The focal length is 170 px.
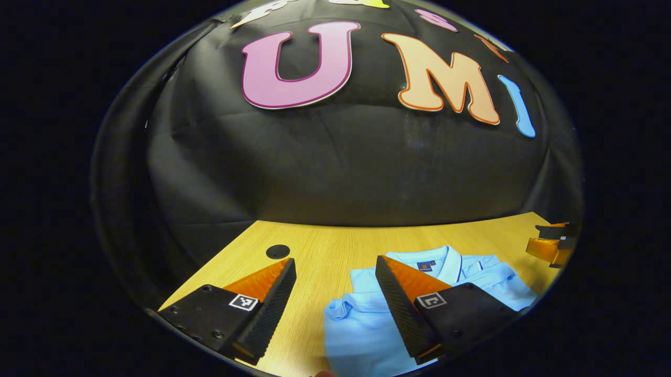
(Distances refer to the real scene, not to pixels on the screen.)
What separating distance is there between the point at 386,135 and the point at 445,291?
338 millimetres

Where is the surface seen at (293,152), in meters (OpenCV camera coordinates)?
(-0.098, -0.108, 0.373)

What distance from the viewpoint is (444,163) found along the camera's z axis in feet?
1.07

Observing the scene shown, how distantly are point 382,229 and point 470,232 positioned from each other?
0.25 meters

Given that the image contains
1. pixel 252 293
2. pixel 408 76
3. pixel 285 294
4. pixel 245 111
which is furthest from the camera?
pixel 245 111

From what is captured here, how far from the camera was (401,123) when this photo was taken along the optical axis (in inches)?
12.33

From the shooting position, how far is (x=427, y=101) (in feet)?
0.92

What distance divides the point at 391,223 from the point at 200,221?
0.58m

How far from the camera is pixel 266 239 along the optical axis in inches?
14.63

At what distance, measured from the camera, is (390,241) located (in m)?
0.35

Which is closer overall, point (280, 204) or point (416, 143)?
point (416, 143)

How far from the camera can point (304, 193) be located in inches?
16.19

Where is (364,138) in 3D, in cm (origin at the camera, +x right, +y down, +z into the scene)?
(6.1, -13.2, 34.0)

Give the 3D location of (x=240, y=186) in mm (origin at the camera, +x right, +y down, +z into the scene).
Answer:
(-266, -19, 415)

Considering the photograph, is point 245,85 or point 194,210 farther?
point 194,210

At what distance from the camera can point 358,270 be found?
0.27 metres

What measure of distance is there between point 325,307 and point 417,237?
27.6 cm

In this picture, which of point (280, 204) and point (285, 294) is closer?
point (285, 294)

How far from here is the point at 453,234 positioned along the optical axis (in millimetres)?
338

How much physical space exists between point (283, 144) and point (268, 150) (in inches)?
1.76

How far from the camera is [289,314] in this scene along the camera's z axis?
174 mm

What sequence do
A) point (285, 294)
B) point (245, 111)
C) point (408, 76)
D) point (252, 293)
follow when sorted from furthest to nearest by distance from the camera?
point (245, 111)
point (408, 76)
point (285, 294)
point (252, 293)

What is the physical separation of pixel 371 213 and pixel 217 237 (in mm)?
495
